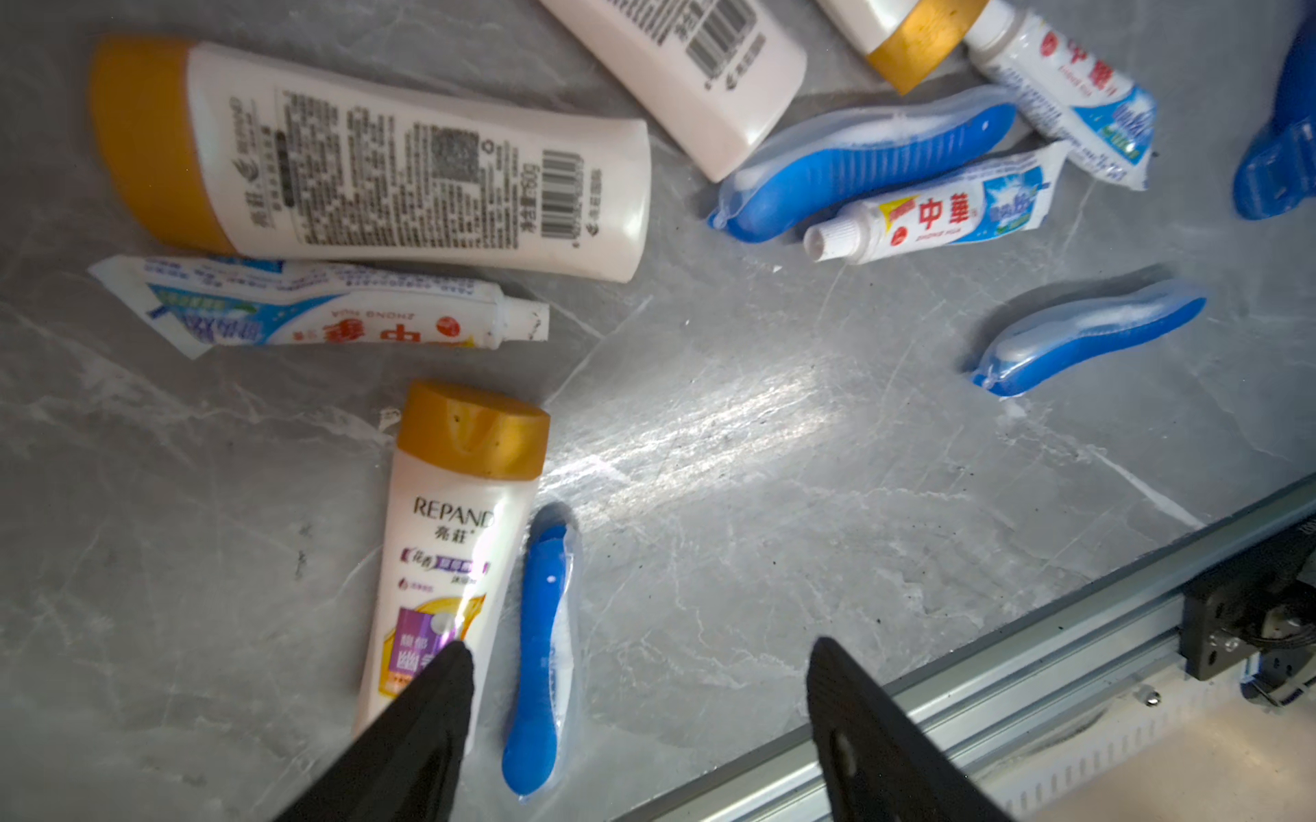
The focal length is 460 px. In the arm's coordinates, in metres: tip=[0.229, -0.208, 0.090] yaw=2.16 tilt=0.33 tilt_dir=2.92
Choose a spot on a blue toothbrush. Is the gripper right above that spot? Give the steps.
Blue toothbrush: at (542, 640)
Spot straight below the gripper: (592, 499)
Gap right in the picture ≈ -0.021 m
Gap up in the picture ≈ -0.042 m
Picture right, in the arm's axes = (cos(yaw), sin(yaw)) = (cos(2.16), sin(2.16)) = (-0.556, 0.831)
Picture up, in the arm's axes = (-sin(yaw), cos(yaw)) = (-0.831, -0.556)
Move = gap right × picture right + gap up × picture up = -0.021 × (-0.556, 0.831) + (-0.042) × (-0.831, -0.556) = (0.047, 0.006) m
New position = tip + move = (0.229, -0.208) + (0.047, 0.006) = (0.276, -0.202) m
Distance to move = √(0.047² + 0.006²) = 0.047 m
Lined up (within 0.02 m)? 0.047 ≥ 0.02, so no
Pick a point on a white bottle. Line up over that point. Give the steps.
White bottle: at (449, 548)
Spot straight below the gripper: (592, 499)
Gap right in the picture ≈ -0.044 m
Gap up in the picture ≈ 0.002 m
Picture right, in the arm's axes = (cos(yaw), sin(yaw)) = (cos(2.16), sin(2.16)) = (-0.556, 0.831)
Picture up, in the arm's axes = (-sin(yaw), cos(yaw)) = (-0.831, -0.556)
Move = gap right × picture right + gap up × picture up = -0.044 × (-0.556, 0.831) + 0.002 × (-0.831, -0.556) = (0.023, -0.038) m
New position = tip + move = (0.229, -0.208) + (0.023, -0.038) = (0.252, -0.246) m
Distance to move = √(0.023² + (-0.038)²) = 0.044 m
Lined up to begin with (within 0.02 m)? 0.044 ≥ 0.02, so no
